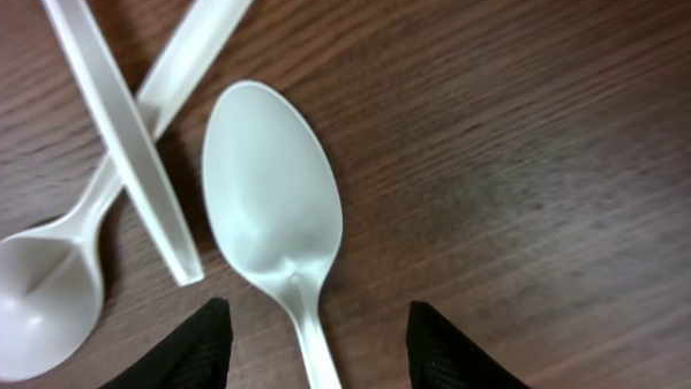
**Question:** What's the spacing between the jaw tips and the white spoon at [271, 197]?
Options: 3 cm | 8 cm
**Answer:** 3 cm

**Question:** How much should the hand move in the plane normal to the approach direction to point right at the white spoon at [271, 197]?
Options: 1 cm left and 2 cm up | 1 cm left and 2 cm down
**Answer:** 1 cm left and 2 cm up

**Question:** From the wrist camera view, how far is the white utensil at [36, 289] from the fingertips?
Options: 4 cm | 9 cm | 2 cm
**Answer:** 9 cm

